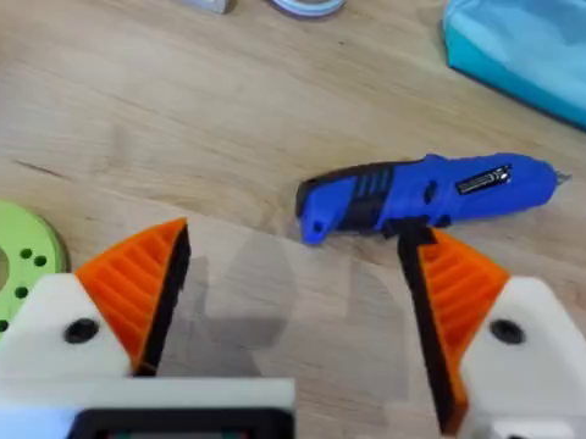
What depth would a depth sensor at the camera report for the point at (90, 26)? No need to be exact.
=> 318 millimetres
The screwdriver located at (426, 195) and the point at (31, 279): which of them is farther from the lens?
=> the screwdriver located at (426, 195)
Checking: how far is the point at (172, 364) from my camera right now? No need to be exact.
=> 269 millimetres
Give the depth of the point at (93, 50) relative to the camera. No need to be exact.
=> 313 millimetres
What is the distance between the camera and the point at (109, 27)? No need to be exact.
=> 321 millimetres
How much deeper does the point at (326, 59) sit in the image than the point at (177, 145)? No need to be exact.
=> 54 millimetres
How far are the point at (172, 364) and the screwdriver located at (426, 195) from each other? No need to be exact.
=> 193 millimetres
